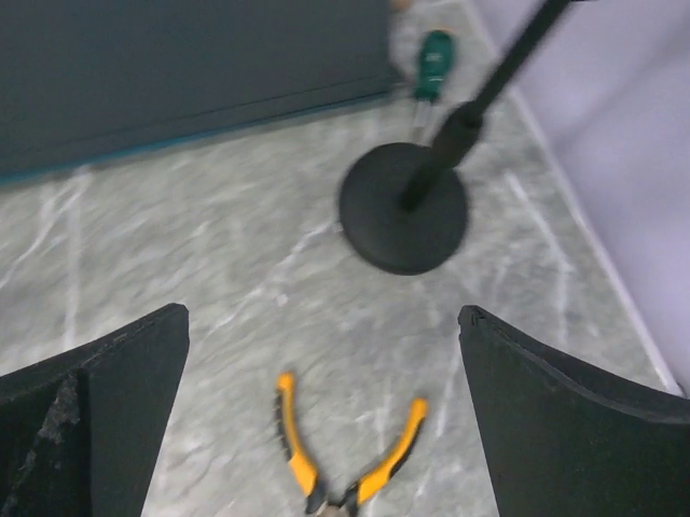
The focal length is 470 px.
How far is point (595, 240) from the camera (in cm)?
40.7
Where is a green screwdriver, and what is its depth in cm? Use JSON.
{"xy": [436, 53], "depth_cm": 38.9}
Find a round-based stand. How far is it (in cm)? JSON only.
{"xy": [401, 239], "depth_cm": 36.6}
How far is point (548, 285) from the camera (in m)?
0.387
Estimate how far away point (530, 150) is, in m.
0.413
